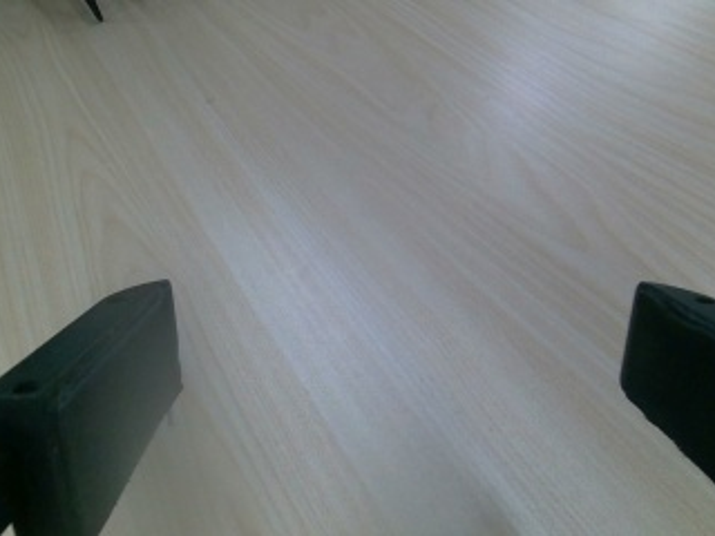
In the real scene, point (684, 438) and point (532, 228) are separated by 14 cm, point to point.
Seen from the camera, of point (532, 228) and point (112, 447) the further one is point (532, 228).
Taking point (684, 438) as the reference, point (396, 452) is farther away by 8 cm.
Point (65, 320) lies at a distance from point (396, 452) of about 14 cm.
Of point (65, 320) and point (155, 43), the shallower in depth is point (65, 320).
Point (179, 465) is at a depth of 16 cm.
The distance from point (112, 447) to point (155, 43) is 33 cm.
